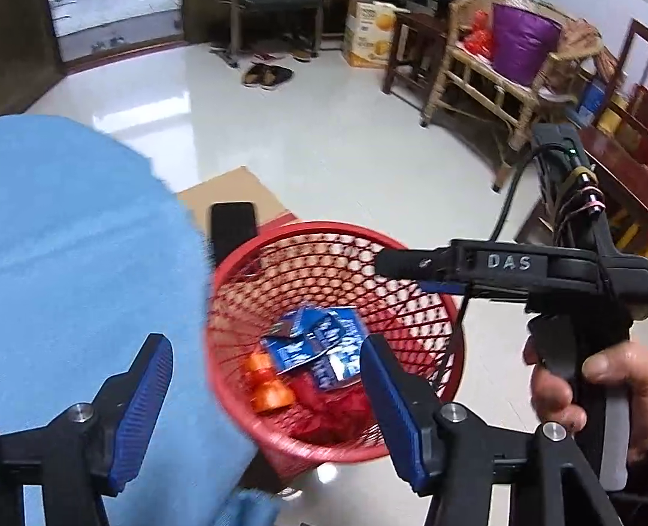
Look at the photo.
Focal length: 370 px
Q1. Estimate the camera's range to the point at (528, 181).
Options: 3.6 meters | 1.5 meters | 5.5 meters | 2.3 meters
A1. 1.5 meters

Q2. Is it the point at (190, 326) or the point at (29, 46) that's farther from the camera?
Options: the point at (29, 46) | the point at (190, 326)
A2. the point at (29, 46)

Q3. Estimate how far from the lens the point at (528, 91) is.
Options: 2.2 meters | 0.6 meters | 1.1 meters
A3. 1.1 meters

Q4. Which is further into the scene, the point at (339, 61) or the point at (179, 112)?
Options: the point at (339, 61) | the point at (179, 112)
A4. the point at (339, 61)

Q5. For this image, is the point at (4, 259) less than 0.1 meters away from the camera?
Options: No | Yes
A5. No

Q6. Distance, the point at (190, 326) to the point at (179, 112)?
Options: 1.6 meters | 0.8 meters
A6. 1.6 meters

